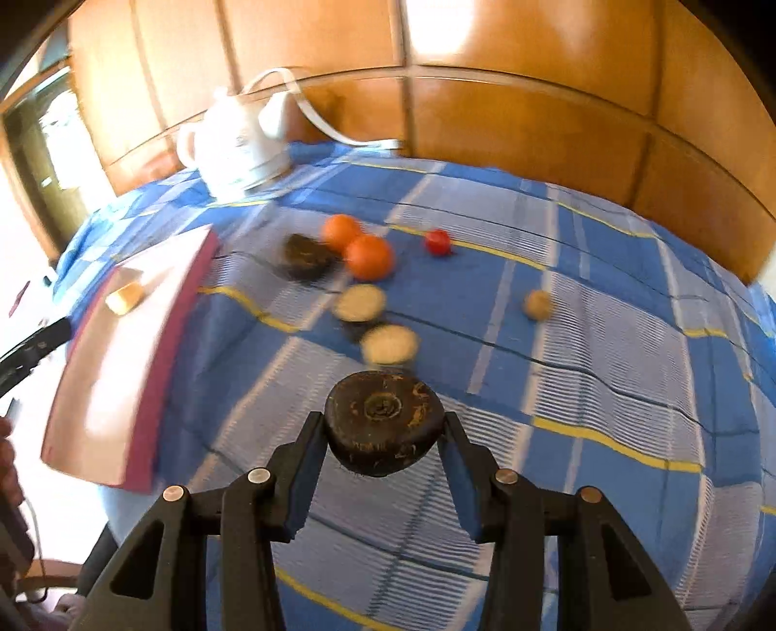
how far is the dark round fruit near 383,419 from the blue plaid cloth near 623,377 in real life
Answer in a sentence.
The dark round fruit near 383,419 lies at a distance from the blue plaid cloth near 623,377 of about 7.9 inches.

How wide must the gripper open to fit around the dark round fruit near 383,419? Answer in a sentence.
Side to side, the width of the dark round fruit near 383,419 is about 1.7 inches.

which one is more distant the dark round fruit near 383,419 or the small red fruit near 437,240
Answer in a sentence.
In terms of distance to the camera, between the dark round fruit near 383,419 and the small red fruit near 437,240 the larger belongs to the small red fruit.

